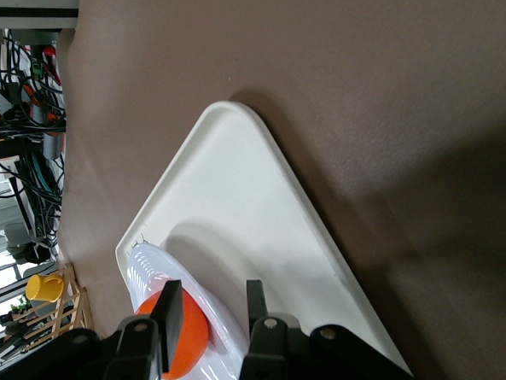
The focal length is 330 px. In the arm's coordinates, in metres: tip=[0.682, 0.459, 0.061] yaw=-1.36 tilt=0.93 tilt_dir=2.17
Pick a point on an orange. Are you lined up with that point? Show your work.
Orange: pixel (194, 335)
Where the gripper would land if it went straight down: (288, 251)
Error right in the picture: about -0.069 m
Error up in the picture: about -0.111 m
Picture right, in the arm's axes = (cos(yaw), sin(yaw)) = (cos(-1.36), sin(-1.36)) = (0.209, -0.978)
Picture up, in the arm's axes = (-sin(yaw), cos(yaw)) = (0.978, 0.209)
Move = error right * picture right + error up * picture up = -0.069 * (0.209, -0.978) + (-0.111) * (0.978, 0.209) = (-0.123, 0.044) m
New position = tip + move = (0.682, 0.459) + (-0.123, 0.044) = (0.559, 0.503) m
Distance to move = sqrt((-0.123)^2 + 0.044^2) = 0.131 m
Lined up (within 0.02 m)? 0.131 >= 0.02, so no
